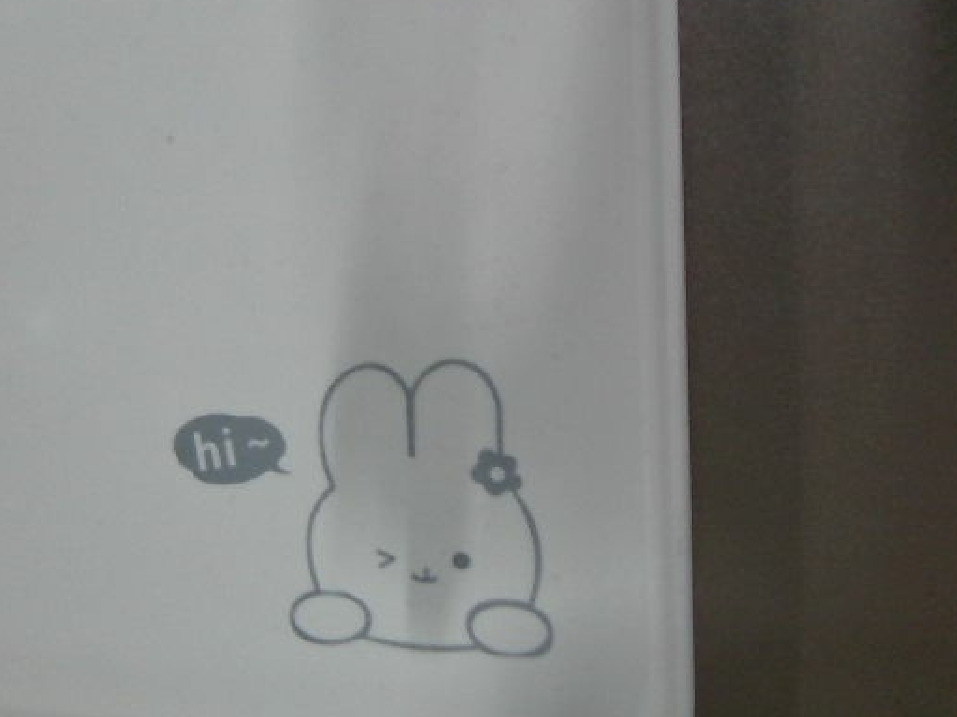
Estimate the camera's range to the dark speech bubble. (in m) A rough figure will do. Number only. 0.20
